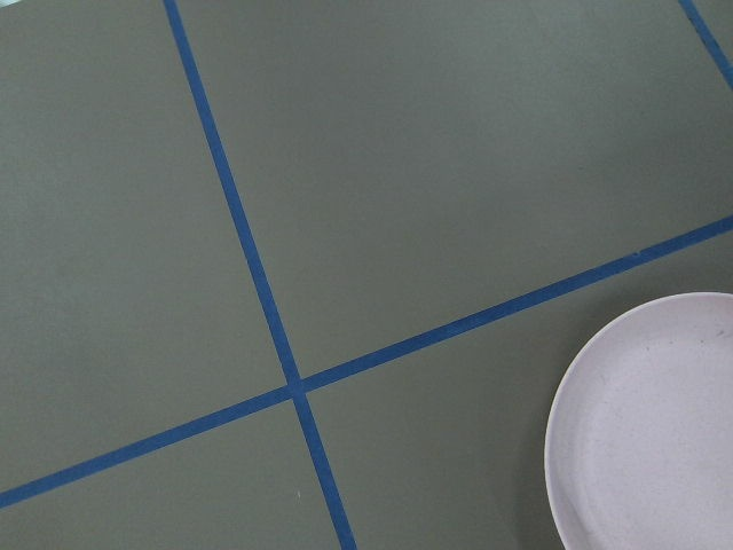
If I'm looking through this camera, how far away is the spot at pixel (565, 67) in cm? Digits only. 43
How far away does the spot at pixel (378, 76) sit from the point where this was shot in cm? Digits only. 43
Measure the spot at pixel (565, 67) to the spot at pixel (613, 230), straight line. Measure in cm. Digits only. 14
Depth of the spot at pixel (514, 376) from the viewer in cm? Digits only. 38
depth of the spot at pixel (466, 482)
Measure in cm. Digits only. 36
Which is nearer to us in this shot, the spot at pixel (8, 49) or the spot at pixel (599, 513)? spot at pixel (599, 513)
